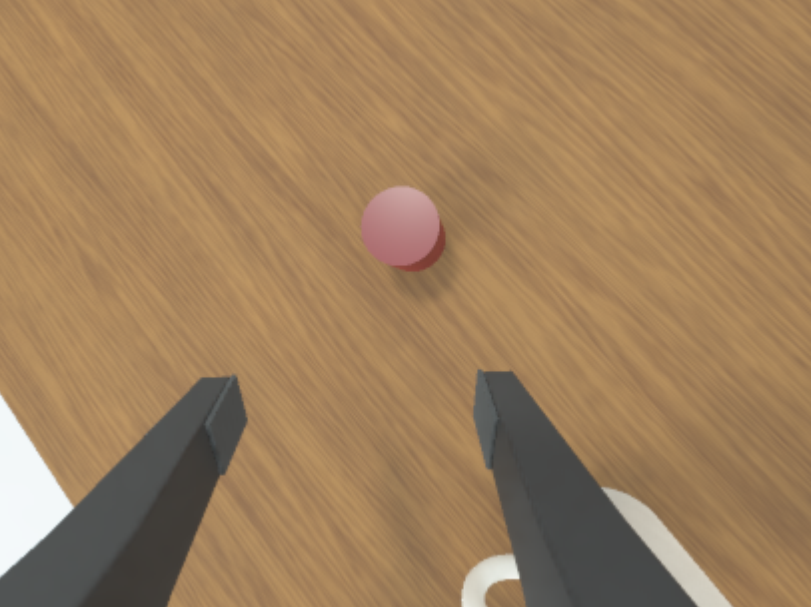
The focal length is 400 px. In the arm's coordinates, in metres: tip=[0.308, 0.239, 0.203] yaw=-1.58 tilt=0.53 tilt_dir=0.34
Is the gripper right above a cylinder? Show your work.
Cylinder: pixel (404, 228)
Going straight down, the gripper lands at: (419, 342)
Offset right in the image ≈ -0.001 m
Offset up in the image ≈ 0.060 m
Image right, in the arm's axes = (cos(yaw), sin(yaw)) = (cos(-1.58), sin(-1.58)) = (-0.009, -1.000)
Image up, in the arm's axes = (-sin(yaw), cos(yaw)) = (1.000, -0.009)
Move = offset right × image right + offset up × image up = -0.001 × (-0.009, -1.000) + 0.060 × (1.000, -0.009) = (0.060, 0.000) m
Goal = tip + move = (0.308, 0.239) + (0.060, 0.000) = (0.368, 0.239) m
Length of the move = √(0.060² + 0.000²) = 0.060 m
Lined up (within 0.02 m)? 0.060 ≥ 0.02, so no
